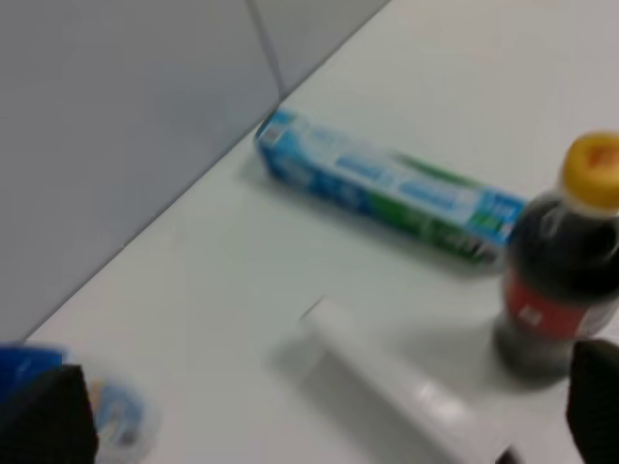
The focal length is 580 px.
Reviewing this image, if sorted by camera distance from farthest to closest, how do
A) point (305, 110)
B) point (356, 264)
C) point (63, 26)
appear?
point (305, 110), point (356, 264), point (63, 26)

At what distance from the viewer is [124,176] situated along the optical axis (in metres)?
0.508

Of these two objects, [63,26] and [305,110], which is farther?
[305,110]

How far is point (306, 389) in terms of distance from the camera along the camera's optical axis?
44.4 cm

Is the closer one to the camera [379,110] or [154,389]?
[154,389]

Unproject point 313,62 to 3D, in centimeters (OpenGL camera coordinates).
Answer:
(0.0, 18.2, -62.0)

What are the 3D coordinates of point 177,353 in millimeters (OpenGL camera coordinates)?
(-107, -93, -463)

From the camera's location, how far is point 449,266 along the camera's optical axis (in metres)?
0.484

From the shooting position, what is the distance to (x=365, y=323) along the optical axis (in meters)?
0.467

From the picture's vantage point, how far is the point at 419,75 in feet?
1.977

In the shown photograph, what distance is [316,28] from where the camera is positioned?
593 mm

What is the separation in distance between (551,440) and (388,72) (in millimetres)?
380

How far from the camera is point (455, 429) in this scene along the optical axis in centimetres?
37.3

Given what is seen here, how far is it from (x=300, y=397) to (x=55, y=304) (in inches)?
9.39

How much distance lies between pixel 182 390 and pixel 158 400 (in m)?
0.019

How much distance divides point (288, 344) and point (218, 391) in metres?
0.064

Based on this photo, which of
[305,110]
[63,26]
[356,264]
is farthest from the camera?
[305,110]

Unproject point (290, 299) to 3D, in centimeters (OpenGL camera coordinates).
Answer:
(-1.9, -5.3, -48.6)

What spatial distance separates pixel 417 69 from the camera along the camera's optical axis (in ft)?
1.996

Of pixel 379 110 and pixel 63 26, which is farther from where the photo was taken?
pixel 379 110

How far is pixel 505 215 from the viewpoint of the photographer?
1.469 ft

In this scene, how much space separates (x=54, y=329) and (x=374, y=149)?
31.3 centimetres

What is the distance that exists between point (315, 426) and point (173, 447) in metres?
0.102
